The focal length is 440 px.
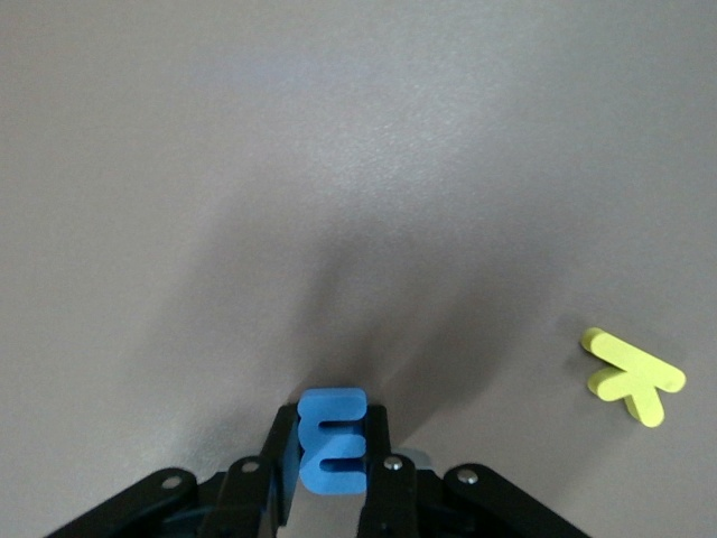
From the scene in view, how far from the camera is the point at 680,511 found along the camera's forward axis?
5.97 inches

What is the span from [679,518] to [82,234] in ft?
0.771

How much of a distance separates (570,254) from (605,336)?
29mm

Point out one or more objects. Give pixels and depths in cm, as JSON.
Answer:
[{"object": "yellow letter", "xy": [633, 377], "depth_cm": 14.0}]

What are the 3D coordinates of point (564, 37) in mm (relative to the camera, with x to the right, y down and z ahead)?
(66, -76, 139)

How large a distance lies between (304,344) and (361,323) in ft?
0.071

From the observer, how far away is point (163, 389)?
0.519 feet

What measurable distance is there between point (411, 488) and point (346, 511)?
65 millimetres

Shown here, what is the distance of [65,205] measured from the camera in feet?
0.505

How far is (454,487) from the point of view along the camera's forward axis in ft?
0.346

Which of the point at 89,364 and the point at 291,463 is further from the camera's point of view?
the point at 89,364

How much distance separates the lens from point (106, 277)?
15.5 cm

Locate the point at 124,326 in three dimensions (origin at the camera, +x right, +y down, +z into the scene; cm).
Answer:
(-8.6, 2.0, 15.7)

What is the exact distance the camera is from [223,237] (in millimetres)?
152

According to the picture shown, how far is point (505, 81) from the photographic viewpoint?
0.465 ft

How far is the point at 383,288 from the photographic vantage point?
15.0 centimetres
